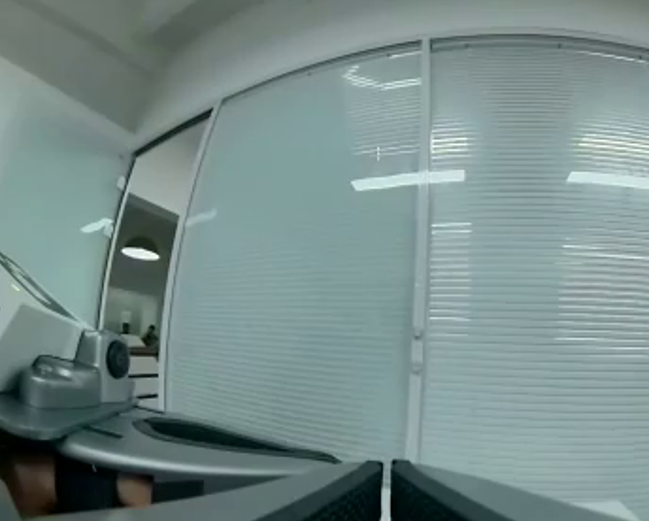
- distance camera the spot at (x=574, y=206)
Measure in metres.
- 0.648 metres
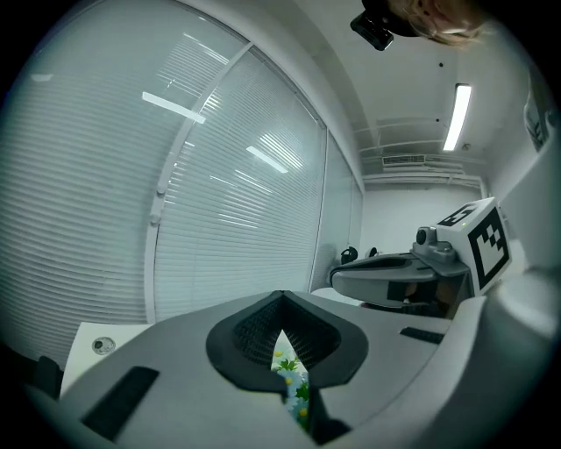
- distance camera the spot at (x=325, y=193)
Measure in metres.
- 1.239 metres
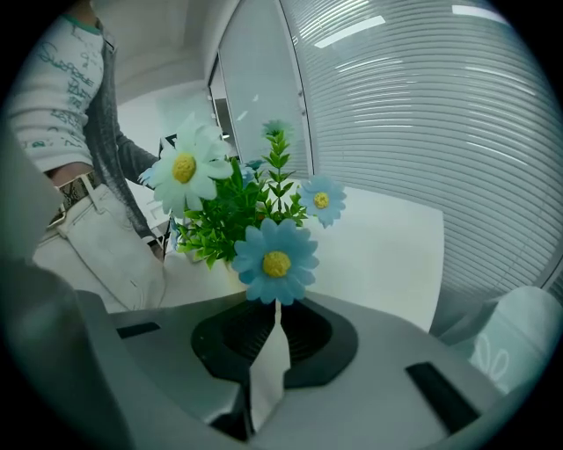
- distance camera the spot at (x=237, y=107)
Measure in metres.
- 1.035 metres
